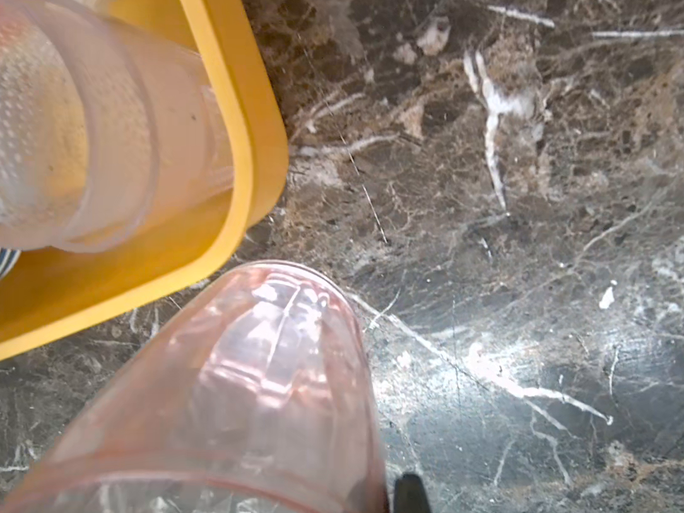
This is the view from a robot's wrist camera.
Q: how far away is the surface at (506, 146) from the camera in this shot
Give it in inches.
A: 8
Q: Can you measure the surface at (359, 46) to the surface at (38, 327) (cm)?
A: 21
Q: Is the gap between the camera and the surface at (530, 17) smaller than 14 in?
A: yes
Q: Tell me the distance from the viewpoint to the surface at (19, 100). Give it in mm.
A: 135
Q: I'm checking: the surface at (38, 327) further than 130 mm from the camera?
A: yes
